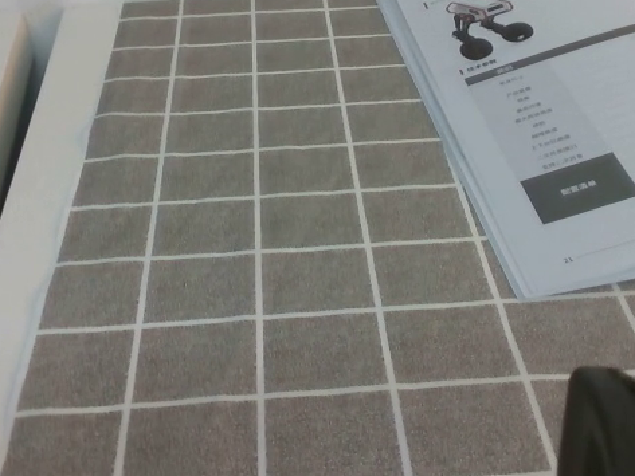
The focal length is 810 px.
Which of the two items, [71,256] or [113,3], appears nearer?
[71,256]

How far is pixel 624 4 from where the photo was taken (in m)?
0.468

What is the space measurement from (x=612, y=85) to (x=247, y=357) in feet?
0.784

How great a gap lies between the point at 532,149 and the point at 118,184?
20.6 cm

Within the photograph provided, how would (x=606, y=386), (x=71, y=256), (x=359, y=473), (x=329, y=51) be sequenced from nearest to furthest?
1. (x=606, y=386)
2. (x=359, y=473)
3. (x=71, y=256)
4. (x=329, y=51)

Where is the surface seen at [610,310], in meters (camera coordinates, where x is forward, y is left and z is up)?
(0.331, -0.118, -0.029)

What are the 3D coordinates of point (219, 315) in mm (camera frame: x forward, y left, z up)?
(336, 41, -32)

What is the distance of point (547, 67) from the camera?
1.449 feet

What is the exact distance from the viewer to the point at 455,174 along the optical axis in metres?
0.402

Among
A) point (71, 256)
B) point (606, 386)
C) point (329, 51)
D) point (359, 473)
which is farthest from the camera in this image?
point (329, 51)

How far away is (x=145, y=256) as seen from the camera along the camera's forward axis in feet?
1.198

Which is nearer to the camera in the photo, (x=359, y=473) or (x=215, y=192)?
(x=359, y=473)

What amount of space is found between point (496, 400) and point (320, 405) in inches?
2.53

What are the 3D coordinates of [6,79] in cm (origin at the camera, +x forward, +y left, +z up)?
(49.6, 19.1, 9.7)

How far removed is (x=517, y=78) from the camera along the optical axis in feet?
1.450

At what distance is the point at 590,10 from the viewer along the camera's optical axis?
0.471 metres

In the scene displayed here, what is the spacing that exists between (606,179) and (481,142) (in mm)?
67

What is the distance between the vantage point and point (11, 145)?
0.471 m

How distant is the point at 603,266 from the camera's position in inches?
13.39

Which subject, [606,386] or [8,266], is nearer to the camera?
[606,386]

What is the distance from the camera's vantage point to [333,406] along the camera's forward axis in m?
0.300

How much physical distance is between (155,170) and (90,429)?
157 mm

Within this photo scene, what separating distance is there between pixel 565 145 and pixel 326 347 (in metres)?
0.164
